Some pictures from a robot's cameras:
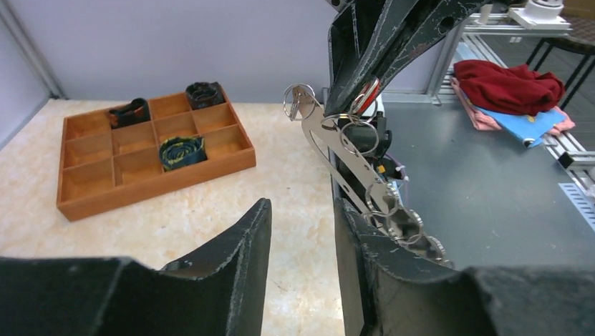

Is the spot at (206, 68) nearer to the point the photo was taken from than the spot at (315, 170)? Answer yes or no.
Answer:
No
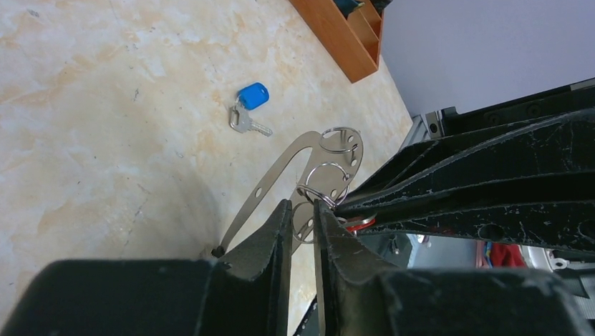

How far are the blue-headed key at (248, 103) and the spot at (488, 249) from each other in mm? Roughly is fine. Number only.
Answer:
730
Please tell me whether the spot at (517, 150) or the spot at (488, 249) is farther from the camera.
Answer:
spot at (488, 249)
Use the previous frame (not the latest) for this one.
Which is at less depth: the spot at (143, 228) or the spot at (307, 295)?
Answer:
spot at (307, 295)
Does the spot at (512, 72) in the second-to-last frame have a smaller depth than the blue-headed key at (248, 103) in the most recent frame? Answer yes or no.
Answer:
No
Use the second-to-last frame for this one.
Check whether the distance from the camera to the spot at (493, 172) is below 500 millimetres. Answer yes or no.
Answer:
No
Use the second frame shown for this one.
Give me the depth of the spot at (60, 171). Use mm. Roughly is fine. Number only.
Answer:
173
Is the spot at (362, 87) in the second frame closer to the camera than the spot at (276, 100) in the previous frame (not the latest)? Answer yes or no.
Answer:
Yes
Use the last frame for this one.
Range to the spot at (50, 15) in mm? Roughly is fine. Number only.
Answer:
193
